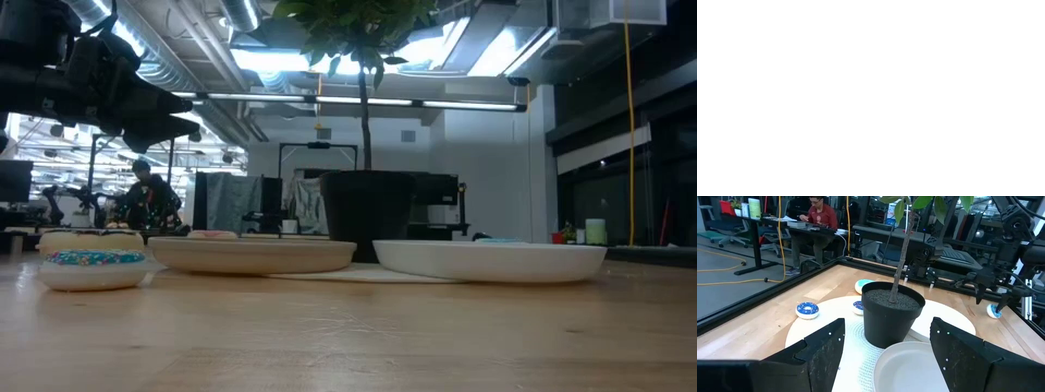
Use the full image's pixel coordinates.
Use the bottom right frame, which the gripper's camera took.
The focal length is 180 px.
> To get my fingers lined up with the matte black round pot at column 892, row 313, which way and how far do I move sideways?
Right: 2.2 cm.
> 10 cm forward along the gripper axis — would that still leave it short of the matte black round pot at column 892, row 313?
Yep.
